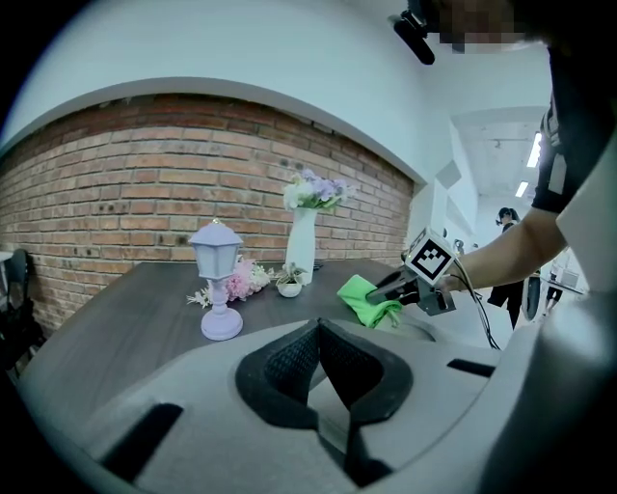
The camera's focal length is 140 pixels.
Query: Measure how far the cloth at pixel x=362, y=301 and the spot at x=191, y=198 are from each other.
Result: Somewhere around 0.656 m.
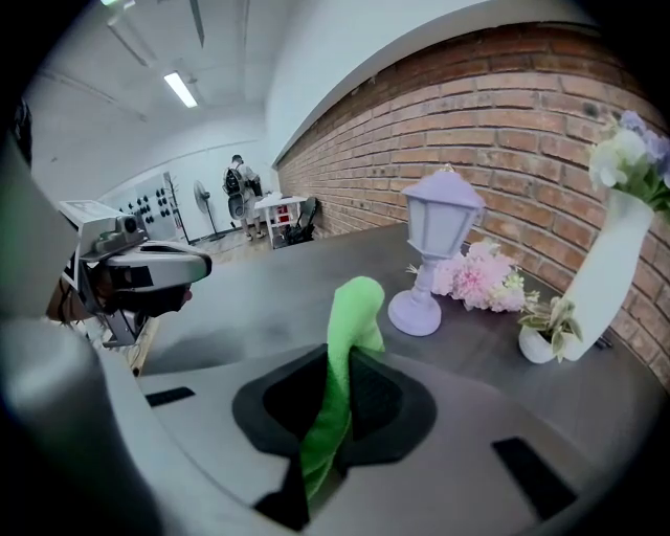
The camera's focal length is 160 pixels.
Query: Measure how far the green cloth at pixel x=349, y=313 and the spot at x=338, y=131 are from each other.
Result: Somewhere around 1.178 m.
